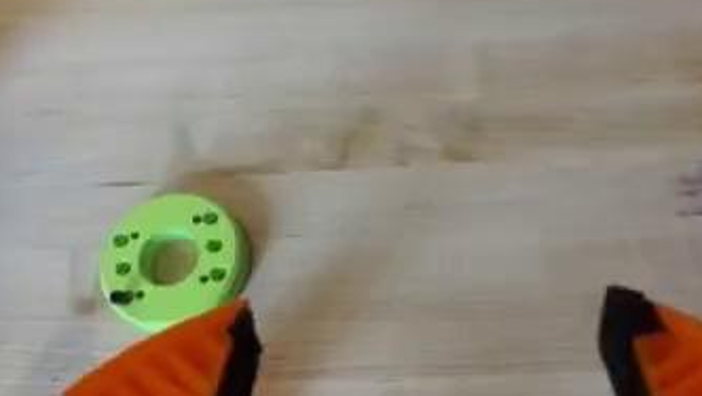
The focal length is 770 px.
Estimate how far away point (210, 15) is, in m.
0.571
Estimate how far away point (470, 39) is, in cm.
53.6
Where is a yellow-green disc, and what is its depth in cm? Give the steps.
Pixel: (176, 250)
Endpoints: (101, 288), (239, 229)
Span in pixels = √((239 - 101)² + (288 - 229)²) = 150 px
Physical span ≈ 9.2 cm
Distance = focal length · physical span / span in pixels = 770 · 9.2 / 150 = 47.2 cm
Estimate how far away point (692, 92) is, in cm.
50.2
